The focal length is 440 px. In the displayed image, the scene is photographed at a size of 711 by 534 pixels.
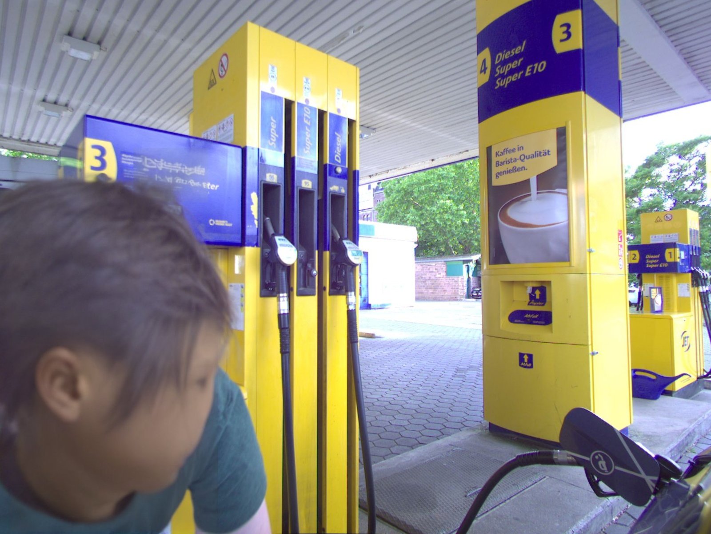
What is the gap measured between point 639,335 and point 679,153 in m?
23.1

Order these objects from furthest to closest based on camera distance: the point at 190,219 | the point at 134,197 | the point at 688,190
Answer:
1. the point at 688,190
2. the point at 190,219
3. the point at 134,197

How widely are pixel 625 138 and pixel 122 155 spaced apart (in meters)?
4.08

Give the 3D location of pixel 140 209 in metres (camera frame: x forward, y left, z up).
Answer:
(1.16, 0.60, 0.15)

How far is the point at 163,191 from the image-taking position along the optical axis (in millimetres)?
1214

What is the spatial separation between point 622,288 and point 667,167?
2554cm

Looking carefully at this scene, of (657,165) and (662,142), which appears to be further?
(657,165)

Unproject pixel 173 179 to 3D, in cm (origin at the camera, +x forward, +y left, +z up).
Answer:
(123, 53, 24)

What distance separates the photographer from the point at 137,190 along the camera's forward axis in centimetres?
117

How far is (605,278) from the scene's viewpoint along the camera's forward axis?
3552 mm

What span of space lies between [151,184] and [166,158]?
9cm

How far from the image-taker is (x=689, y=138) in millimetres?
23268

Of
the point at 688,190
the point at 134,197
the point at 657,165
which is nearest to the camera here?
the point at 134,197

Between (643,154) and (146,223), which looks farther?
(643,154)

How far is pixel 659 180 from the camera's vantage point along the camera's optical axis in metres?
24.5

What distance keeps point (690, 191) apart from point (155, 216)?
27.7 meters

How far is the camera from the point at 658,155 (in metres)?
23.7

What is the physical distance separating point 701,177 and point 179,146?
32.5 meters

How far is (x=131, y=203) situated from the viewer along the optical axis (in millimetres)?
1168

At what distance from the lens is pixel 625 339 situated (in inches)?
224

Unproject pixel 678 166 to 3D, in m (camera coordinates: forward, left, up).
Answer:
(25.61, -17.66, 5.35)

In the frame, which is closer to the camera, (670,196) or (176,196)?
(176,196)

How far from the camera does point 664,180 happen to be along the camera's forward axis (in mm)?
27074
